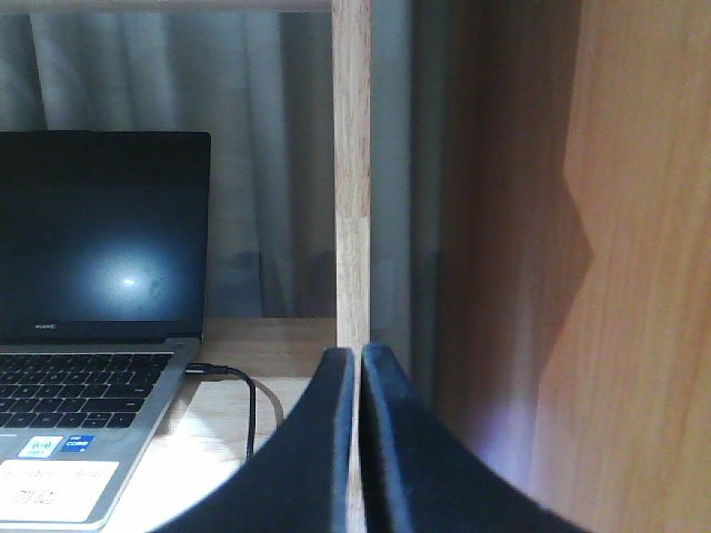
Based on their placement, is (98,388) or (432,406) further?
(432,406)

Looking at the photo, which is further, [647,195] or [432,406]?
[432,406]

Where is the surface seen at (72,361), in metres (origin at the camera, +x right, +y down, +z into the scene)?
(-0.256, 0.103, 0.496)

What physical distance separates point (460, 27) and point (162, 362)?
466mm

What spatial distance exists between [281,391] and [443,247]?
0.32 meters

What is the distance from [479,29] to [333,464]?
1.863 ft

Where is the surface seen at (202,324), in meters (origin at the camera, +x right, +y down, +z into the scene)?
(-0.157, 0.079, 0.559)

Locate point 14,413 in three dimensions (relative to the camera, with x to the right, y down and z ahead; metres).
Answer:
(-0.263, 0.129, 0.423)

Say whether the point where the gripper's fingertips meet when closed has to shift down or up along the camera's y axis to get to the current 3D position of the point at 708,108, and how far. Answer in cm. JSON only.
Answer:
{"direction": "up", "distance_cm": 9.2}

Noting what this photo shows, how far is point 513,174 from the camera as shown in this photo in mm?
462

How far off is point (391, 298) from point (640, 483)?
1.425 feet

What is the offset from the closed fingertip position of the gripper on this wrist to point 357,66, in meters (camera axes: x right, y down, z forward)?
(0.000, -0.119, 0.147)

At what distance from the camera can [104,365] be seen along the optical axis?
0.49 m

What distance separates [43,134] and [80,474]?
360 millimetres

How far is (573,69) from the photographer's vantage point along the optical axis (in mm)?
360

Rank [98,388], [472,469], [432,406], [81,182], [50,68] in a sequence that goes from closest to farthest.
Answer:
[472,469] < [98,388] < [81,182] < [50,68] < [432,406]

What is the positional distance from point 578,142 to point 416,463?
1.053ft

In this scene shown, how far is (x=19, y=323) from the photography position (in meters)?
0.54

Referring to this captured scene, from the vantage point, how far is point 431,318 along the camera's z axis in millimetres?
748

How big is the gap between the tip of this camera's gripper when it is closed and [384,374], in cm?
2.1

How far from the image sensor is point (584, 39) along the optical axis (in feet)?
1.14

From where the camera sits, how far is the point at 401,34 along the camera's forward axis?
0.63m

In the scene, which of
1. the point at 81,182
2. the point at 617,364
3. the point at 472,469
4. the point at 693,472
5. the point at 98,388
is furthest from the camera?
the point at 81,182

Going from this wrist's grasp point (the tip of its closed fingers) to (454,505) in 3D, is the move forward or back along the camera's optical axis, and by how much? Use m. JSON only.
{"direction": "back", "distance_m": 0.057}

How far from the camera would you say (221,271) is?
692 mm

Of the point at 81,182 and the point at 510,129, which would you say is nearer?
the point at 510,129

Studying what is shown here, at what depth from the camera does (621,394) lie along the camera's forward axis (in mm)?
311
